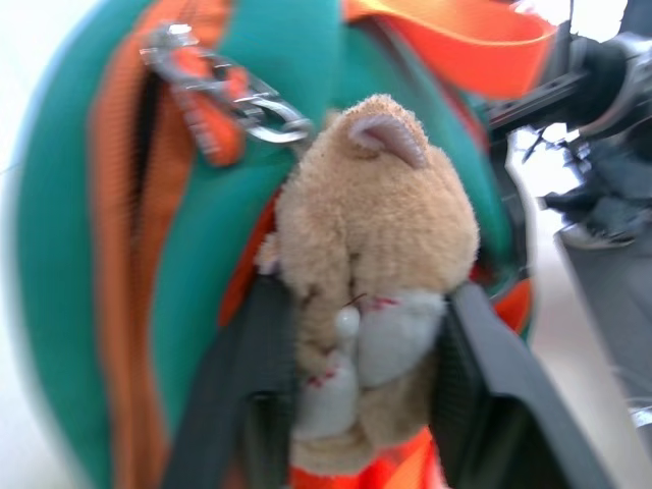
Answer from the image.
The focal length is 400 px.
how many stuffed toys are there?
there's just one stuffed toy.
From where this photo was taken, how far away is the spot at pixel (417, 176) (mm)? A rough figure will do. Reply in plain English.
Looks like 76 millimeters.
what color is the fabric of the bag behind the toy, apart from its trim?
teal green
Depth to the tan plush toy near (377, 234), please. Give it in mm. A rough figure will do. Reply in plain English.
The depth is 73 millimeters.
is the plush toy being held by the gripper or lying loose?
it's held between the gripper's two fingers.
